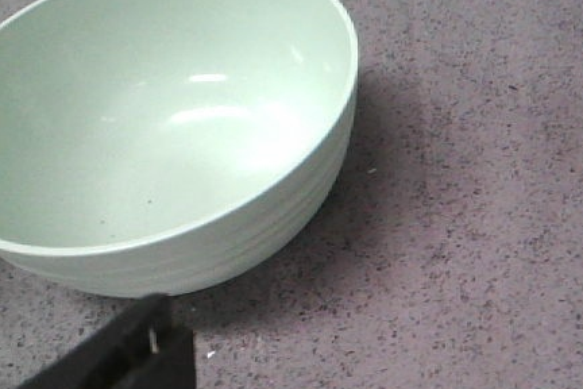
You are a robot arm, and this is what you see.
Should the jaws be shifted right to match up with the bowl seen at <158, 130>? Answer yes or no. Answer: no
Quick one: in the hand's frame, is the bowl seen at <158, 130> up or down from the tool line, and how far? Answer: down by 5.4 centimetres
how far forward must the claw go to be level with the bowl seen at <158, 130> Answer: 27.4 centimetres
